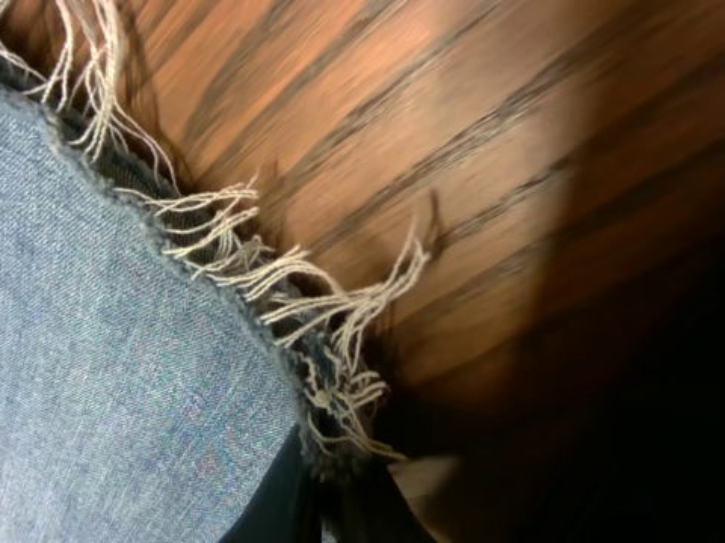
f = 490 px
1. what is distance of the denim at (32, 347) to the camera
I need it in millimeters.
The denim at (32, 347) sits about 97 mm away.
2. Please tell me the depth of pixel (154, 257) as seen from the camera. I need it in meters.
Around 0.083 m.
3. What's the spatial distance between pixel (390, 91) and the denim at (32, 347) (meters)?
0.088 m
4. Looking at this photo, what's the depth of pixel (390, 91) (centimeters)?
6.8 cm.
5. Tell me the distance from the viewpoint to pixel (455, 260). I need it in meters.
It's 0.074 m away.
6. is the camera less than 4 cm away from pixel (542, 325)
No.
